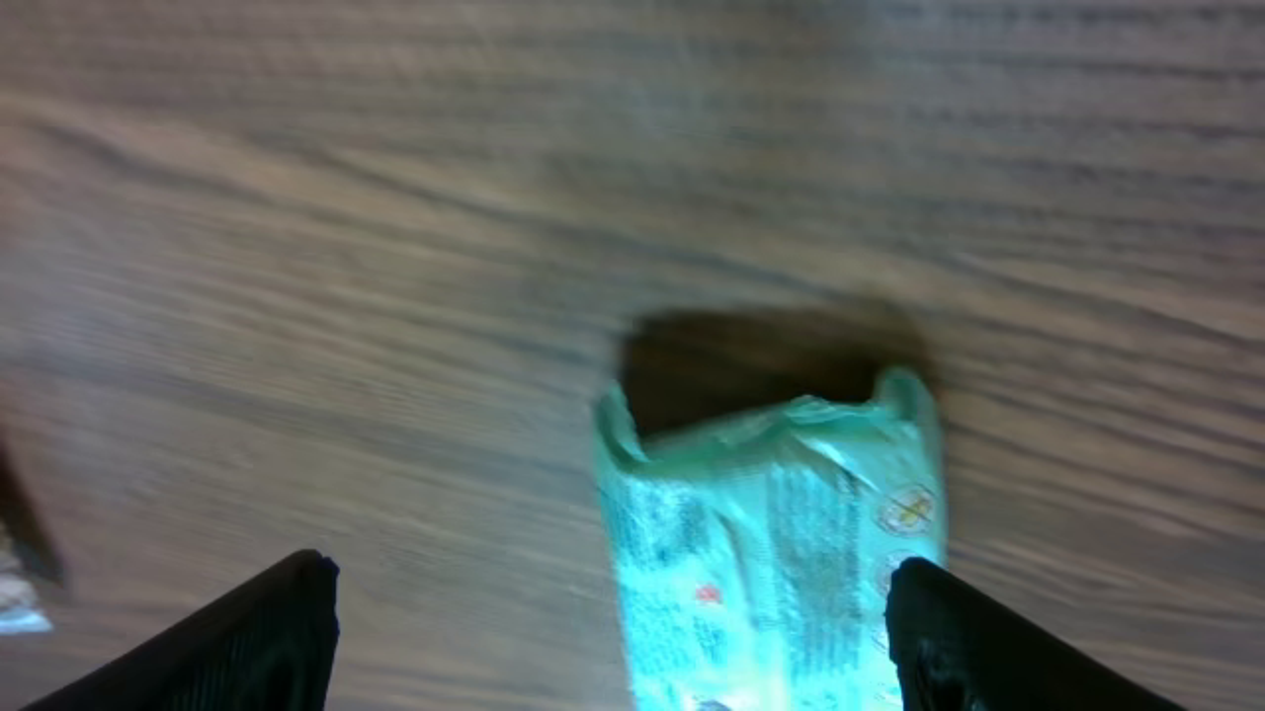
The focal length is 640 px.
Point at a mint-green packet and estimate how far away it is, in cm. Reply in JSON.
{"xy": [771, 506], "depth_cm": 13.0}
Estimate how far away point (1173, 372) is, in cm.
12.9
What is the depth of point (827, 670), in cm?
14.5
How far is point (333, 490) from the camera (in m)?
0.19
